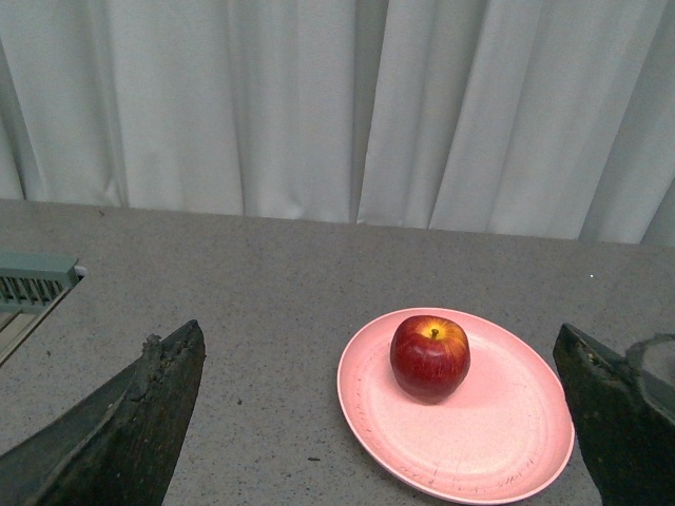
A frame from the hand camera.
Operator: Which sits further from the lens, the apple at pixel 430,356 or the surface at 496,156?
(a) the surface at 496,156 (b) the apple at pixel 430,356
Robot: a
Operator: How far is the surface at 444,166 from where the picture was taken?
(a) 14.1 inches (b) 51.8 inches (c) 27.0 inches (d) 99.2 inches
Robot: c
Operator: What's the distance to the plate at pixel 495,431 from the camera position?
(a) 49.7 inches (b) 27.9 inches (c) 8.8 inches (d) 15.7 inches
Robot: d
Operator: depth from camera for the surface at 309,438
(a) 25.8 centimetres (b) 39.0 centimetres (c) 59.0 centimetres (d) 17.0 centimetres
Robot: b
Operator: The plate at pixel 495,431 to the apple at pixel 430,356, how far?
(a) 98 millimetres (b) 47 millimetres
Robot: a
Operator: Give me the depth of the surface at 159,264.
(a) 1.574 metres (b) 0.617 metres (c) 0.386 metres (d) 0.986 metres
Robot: b
